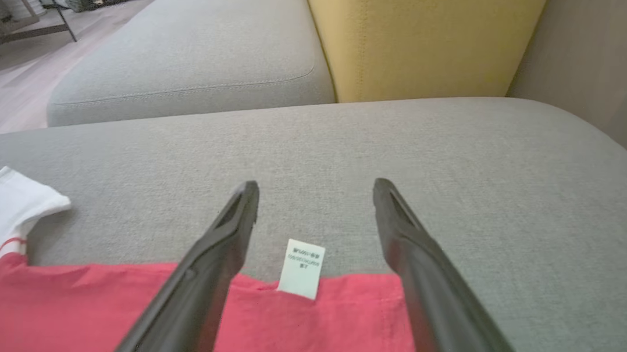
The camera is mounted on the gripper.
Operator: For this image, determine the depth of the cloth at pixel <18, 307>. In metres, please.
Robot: ~0.177 metres
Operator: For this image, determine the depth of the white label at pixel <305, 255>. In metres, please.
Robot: ~0.200 metres
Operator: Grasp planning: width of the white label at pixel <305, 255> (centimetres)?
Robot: ~2.5 centimetres
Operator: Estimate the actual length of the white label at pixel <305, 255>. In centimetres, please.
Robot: ~3.5 centimetres
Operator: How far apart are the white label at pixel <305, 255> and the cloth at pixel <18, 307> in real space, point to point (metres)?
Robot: ~0.191 metres
